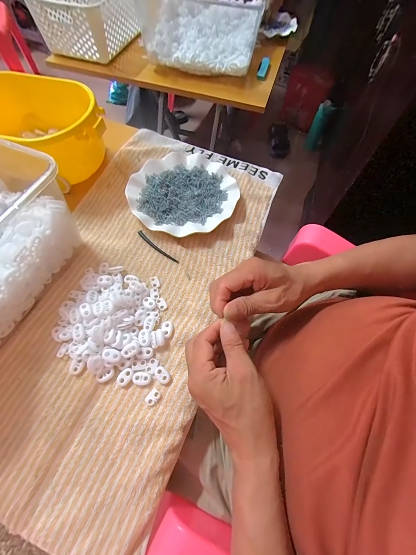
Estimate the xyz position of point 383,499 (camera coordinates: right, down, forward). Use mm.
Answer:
(124, 157, 172)

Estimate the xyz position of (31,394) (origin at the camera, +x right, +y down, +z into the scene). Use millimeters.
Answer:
(-212, 141, 293)

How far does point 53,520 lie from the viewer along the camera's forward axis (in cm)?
24.4

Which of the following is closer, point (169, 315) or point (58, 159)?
point (169, 315)

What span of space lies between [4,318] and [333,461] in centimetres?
37.5

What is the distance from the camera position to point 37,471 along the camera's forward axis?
10.30 inches

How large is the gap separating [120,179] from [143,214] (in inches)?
4.30

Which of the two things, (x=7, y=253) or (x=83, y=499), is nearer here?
(x=83, y=499)

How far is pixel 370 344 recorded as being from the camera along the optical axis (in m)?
0.243

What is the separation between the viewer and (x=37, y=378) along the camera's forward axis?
0.301 metres

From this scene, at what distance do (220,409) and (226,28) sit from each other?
3.017 ft

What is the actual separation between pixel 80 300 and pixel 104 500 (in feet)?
0.744

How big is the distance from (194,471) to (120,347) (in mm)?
185

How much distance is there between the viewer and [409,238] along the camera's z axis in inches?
13.59

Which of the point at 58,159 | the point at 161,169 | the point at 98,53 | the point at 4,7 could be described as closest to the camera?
the point at 58,159

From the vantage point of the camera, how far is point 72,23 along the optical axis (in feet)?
1.873

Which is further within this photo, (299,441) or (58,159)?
(58,159)

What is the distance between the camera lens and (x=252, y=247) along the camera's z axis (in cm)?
39.8

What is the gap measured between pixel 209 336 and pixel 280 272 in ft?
0.349

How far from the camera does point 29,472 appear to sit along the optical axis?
0.855 feet

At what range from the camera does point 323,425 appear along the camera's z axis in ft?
0.716

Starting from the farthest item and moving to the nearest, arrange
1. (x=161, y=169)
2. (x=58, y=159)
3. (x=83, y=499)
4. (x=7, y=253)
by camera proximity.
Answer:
(x=161, y=169)
(x=58, y=159)
(x=7, y=253)
(x=83, y=499)

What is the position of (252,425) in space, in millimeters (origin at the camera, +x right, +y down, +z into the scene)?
(39, 133, 217)
